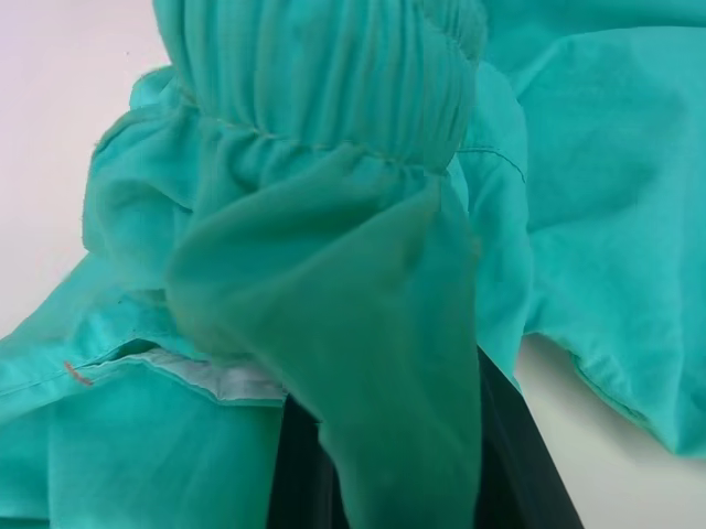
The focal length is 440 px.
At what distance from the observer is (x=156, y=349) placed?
0.309 feet

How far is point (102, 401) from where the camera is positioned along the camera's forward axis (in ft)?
0.321

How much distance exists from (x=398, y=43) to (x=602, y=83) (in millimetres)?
101

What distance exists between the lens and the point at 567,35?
134mm

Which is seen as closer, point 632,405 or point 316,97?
point 316,97

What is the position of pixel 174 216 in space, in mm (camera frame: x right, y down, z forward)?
(-30, -8, 72)

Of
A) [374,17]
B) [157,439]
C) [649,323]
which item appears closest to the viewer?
[374,17]

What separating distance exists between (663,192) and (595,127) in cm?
2.8

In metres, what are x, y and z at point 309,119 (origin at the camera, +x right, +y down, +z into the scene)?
(-0.007, -0.022, 0.065)

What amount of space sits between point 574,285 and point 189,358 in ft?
0.354

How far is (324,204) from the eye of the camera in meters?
0.064

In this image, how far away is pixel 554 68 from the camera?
13.7 cm

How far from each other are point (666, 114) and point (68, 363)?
6.83 inches

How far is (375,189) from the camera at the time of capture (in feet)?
0.219

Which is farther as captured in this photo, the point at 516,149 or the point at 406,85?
the point at 516,149

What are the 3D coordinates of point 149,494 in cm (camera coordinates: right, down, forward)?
(-4.2, 4.7, 8.8)

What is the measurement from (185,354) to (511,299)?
0.260ft

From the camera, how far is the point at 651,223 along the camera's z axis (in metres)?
0.124

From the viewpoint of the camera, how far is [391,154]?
2.72 inches

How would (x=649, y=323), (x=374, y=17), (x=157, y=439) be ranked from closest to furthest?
(x=374, y=17), (x=157, y=439), (x=649, y=323)

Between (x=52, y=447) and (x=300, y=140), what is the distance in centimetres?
9.2

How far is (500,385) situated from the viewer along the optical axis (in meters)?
0.068
